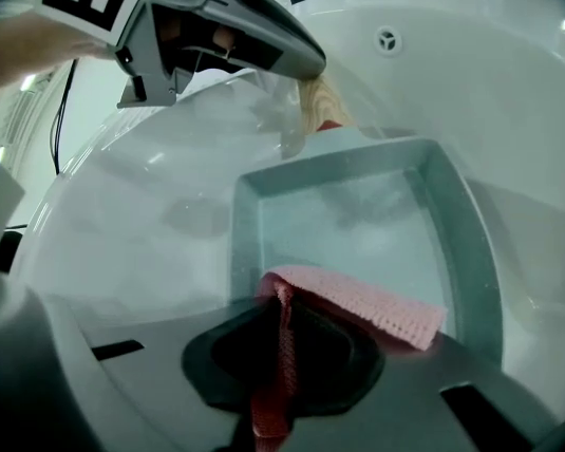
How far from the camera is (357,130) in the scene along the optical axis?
0.099m

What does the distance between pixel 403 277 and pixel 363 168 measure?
88 mm

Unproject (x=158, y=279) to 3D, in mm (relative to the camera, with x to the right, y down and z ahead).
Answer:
(-154, 68, 168)

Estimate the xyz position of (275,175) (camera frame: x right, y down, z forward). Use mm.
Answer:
(-6, -39, 120)

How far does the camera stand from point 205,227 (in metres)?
0.167

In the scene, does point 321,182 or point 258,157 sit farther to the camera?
point 258,157

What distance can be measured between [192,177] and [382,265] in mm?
219

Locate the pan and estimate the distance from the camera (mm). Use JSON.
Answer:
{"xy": [343, 213], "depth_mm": 120}

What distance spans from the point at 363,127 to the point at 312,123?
0.287ft

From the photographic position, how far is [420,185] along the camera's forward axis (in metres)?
0.106

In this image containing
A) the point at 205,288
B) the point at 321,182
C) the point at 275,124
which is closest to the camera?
the point at 321,182

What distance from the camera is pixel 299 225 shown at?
5.03 inches

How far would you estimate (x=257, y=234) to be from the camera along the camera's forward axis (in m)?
0.130

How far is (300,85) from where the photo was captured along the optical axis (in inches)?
4.46

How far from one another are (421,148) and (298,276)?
0.135m

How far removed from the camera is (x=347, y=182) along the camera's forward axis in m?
0.126

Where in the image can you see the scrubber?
[376, 303]

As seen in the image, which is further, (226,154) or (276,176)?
(226,154)

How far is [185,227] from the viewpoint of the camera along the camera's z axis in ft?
0.567
